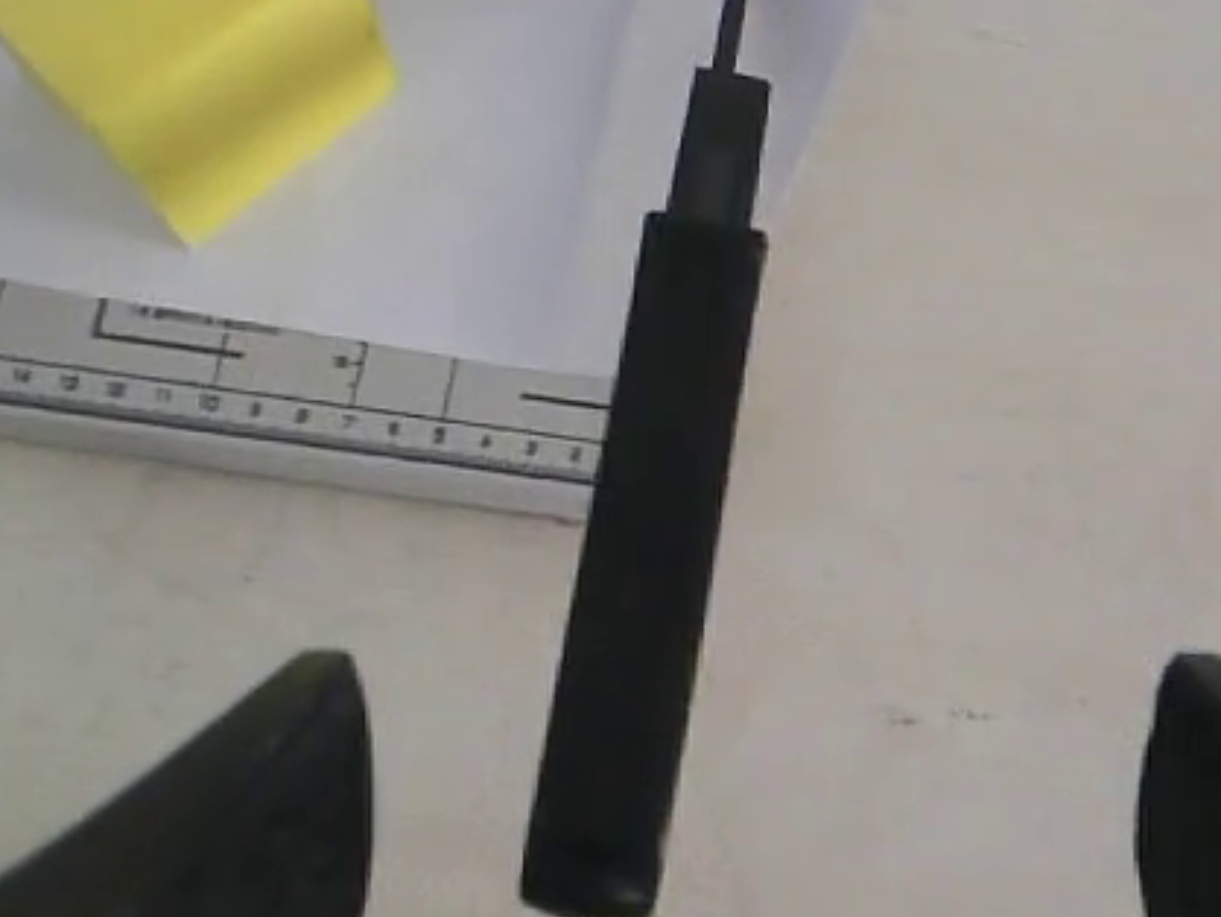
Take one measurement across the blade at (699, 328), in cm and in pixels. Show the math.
Real size ≈ 1.9 cm
Edges: (629, 315), (750, 338)
Size in pixels = √((750 - 629)² + (338 - 315)²) = 123 px
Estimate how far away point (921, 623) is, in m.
0.352
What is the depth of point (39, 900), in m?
0.079
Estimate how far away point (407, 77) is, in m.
0.342
